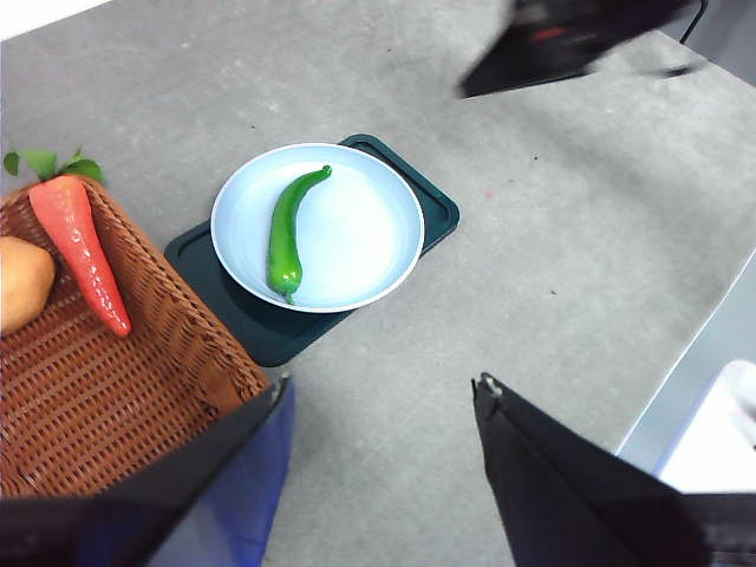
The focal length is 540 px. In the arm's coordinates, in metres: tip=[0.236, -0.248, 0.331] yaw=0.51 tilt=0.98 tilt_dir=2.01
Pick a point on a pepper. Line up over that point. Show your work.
Pepper: pixel (285, 232)
Spot straight below the gripper: below the picture
Offset right in the picture ≈ -0.070 m
Offset up in the picture ≈ 0.287 m
Picture right, in the arm's axes = (cos(yaw), sin(yaw)) = (cos(0.51), sin(0.51)) = (0.873, 0.488)
Picture up, in the arm's axes = (-sin(yaw), cos(yaw)) = (-0.488, 0.873)
Move = offset right * picture right + offset up * picture up = -0.070 * (0.873, 0.488) + 0.287 * (-0.488, 0.873) = (-0.201, 0.216) m
Goal = tip + move = (0.236, -0.248) + (-0.201, 0.216) = (0.035, -0.032) m
Distance to move = sqrt((-0.201)^2 + 0.216^2) = 0.295 m
Already lined up (within 0.02 m)? 0.295 >= 0.02, so no
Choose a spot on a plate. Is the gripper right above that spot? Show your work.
Plate: pixel (384, 225)
Spot straight below the gripper: below the picture
Offset right in the picture ≈ 0.027 m
Offset up in the picture ≈ 0.323 m
Picture right, in the arm's axes = (cos(yaw), sin(yaw)) = (cos(0.51), sin(0.51)) = (0.873, 0.488)
Picture up, in the arm's axes = (-sin(yaw), cos(yaw)) = (-0.488, 0.873)
Move = offset right * picture right + offset up * picture up = 0.027 * (0.873, 0.488) + 0.323 * (-0.488, 0.873) = (-0.134, 0.295) m
Goal = tip + move = (0.236, -0.248) + (-0.134, 0.295) = (0.102, 0.047) m
Distance to move = sqrt((-0.134)^2 + 0.295^2) = 0.324 m
Lined up (within 0.02 m)? 0.324 >= 0.02, so no
